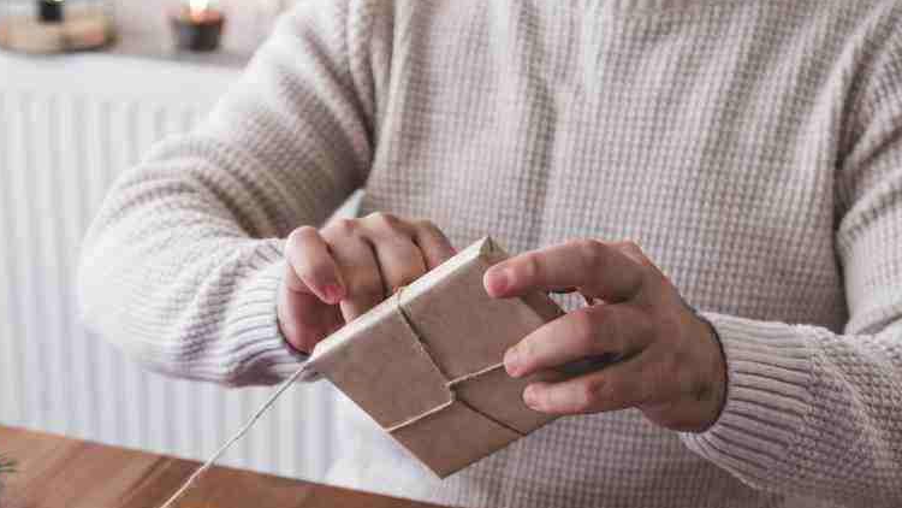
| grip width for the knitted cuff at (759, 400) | 9 centimeters |
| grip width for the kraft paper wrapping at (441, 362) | 11 centimeters |
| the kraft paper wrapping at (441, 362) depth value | 121 centimeters |
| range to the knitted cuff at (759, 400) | 132 centimeters |
